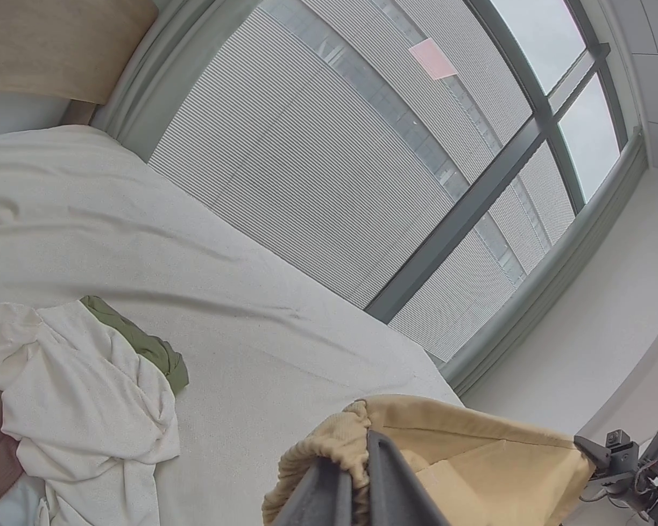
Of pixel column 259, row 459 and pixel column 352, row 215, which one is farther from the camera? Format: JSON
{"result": "pixel column 352, row 215"}
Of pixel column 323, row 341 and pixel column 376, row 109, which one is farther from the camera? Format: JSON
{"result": "pixel column 376, row 109"}
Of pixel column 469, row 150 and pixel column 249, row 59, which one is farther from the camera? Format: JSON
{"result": "pixel column 469, row 150"}
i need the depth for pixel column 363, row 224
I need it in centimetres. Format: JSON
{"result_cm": 138.5}
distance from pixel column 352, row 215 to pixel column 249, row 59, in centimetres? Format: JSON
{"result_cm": 82.1}
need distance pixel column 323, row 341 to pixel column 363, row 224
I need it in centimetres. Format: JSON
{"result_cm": 78.3}
